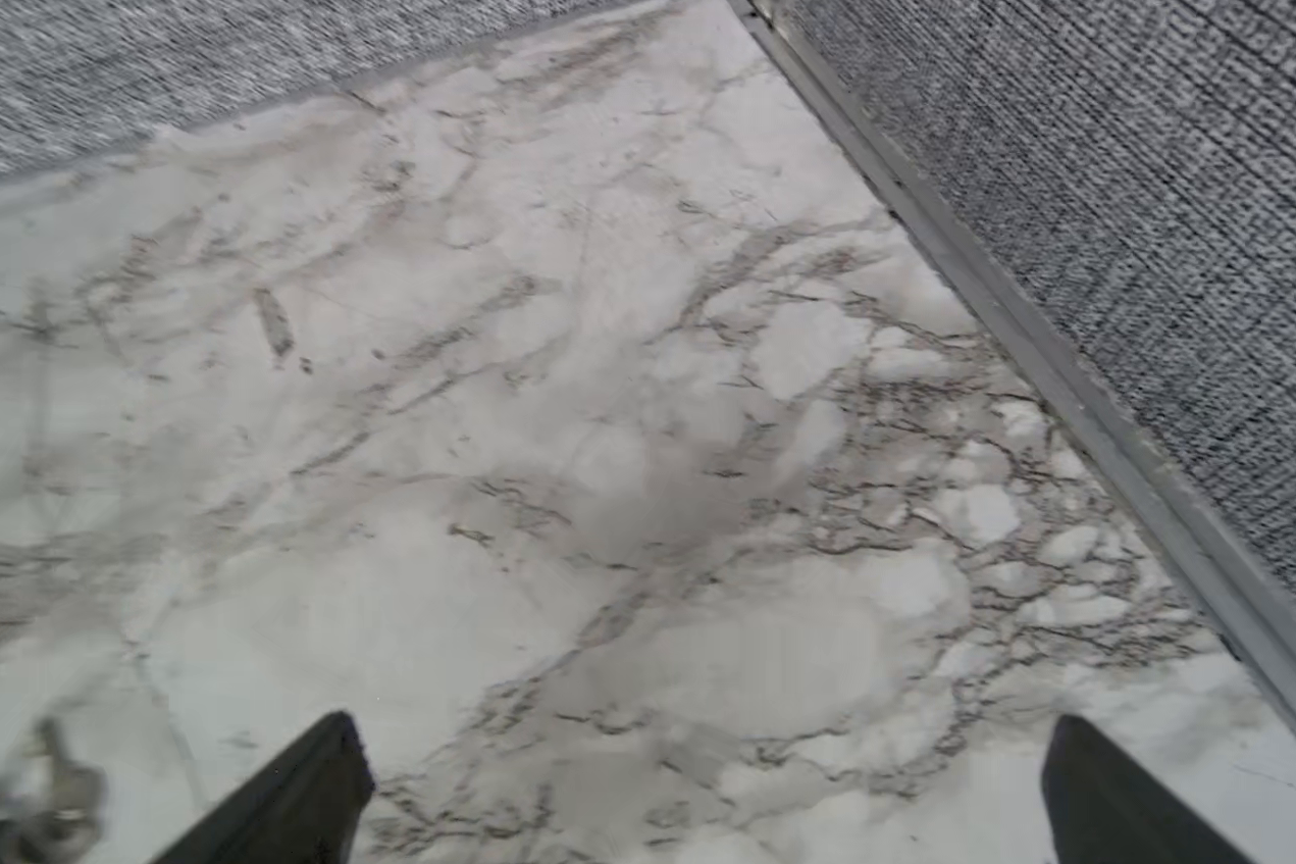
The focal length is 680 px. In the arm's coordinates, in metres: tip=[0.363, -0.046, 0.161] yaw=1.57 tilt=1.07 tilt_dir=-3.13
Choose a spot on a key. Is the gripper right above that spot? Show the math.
Key: pixel (67, 788)
Going straight down, the gripper lands at: (716, 820)
Gap right in the picture ≈ -0.207 m
Gap up in the picture ≈ 0.011 m
Picture right, in the arm's axes = (cos(yaw), sin(yaw)) = (cos(1.57), sin(1.57)) = (0.001, 1.000)
Picture up, in the arm's axes = (-sin(yaw), cos(yaw)) = (-1.000, 0.001)
Move = gap right * picture right + gap up * picture up = -0.207 * (0.001, 1.000) + 0.011 * (-1.000, 0.001) = (-0.011, -0.207) m
Goal = tip + move = (0.363, -0.046) + (-0.011, -0.207) = (0.352, -0.253) m
Length of the move = sqrt((-0.011)^2 + (-0.207)^2) = 0.207 m
Lined up (within 0.02 m)? 0.207 >= 0.02, so no
